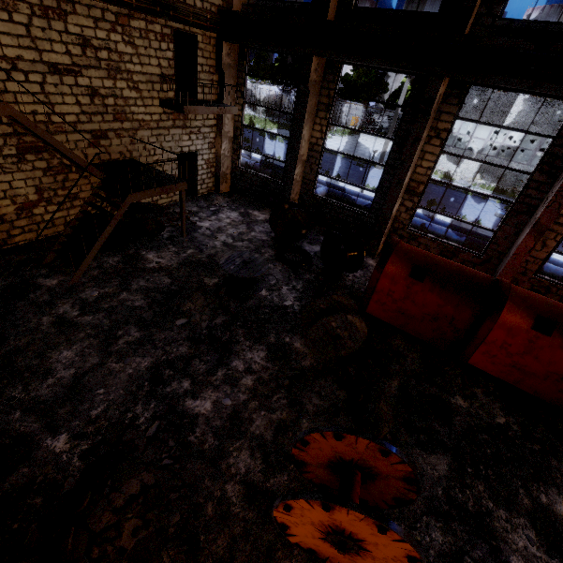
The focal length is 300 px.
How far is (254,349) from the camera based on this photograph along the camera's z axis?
25.1 ft

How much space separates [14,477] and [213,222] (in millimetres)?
10199

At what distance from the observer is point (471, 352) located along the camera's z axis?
815 centimetres

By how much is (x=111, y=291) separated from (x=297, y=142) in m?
9.11

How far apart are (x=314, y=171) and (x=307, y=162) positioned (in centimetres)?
51

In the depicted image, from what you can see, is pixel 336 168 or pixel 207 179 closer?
pixel 207 179

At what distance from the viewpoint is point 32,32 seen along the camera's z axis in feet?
25.4

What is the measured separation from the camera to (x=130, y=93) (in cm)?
1043

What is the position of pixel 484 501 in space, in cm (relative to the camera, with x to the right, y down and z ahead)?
(379, 411, 571)

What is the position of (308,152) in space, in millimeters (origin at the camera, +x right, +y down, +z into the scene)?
(1188, -5731, 13179)

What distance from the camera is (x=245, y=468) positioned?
213 inches

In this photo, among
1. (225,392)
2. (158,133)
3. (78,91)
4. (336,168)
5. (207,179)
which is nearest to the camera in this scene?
(225,392)

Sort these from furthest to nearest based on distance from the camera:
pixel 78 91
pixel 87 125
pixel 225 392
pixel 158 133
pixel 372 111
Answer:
pixel 372 111, pixel 158 133, pixel 87 125, pixel 78 91, pixel 225 392

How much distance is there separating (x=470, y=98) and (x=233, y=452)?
34.7 m

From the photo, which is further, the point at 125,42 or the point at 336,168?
the point at 336,168

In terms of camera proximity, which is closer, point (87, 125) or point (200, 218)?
point (87, 125)

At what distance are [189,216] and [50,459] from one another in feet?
32.0

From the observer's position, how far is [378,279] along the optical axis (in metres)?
8.77

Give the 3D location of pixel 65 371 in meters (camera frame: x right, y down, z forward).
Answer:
(-4.60, 1.90, 6.33)

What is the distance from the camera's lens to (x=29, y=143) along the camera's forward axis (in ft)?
28.6

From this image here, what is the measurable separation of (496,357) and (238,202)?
12430mm

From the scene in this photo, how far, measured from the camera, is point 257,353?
757 cm

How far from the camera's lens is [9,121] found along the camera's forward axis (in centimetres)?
814
